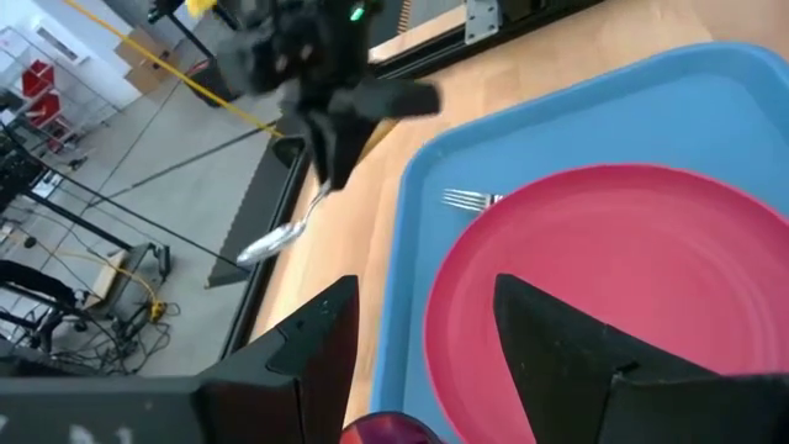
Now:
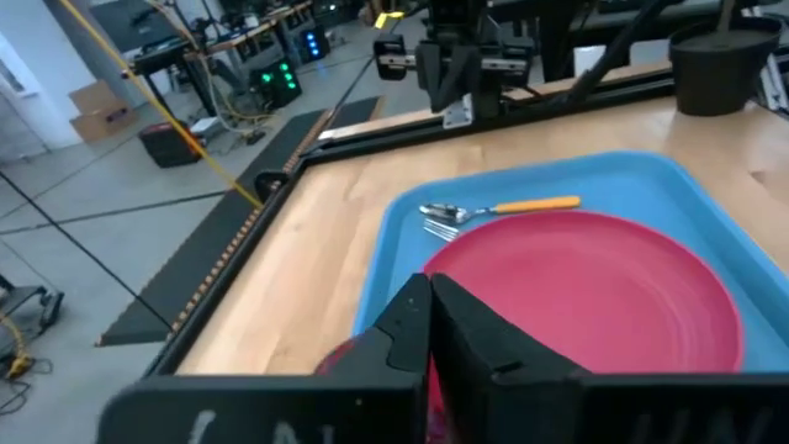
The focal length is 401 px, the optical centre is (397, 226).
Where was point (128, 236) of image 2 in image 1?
[204, 182]
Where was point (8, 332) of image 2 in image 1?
[139, 285]
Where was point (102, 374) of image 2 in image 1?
[217, 311]
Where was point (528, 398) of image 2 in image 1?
on the gripper
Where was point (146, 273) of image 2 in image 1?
[227, 217]
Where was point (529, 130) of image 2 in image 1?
[574, 25]
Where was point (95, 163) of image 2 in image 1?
[159, 115]
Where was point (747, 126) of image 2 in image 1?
out of view
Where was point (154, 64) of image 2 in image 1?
[174, 0]
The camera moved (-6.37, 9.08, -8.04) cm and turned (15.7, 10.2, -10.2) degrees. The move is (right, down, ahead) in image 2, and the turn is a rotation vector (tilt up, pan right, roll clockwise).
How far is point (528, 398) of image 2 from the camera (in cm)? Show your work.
In image 1: it moves with the camera, so can't triangulate
Depth by eye ≈ 4.8 cm
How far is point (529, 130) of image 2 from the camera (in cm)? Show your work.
In image 1: (574, 25)
Lens distortion: small
Without the rotation = (574, 25) rotated by (-15.7, -10.2, 10.2) degrees = (503, 179)
Parallax in y = 179 - 130 = 49 px
Pixels from centre = 179 - 226 = -47 px
Depth = (focal length · move down - pixels from centre · move ahead) / parallax = (401 · 9.08 - (-47) · (-8.04)) / 49 = (3641.08 - 377.88) / 49 = 3263.2 / 49 = 66.6 cm
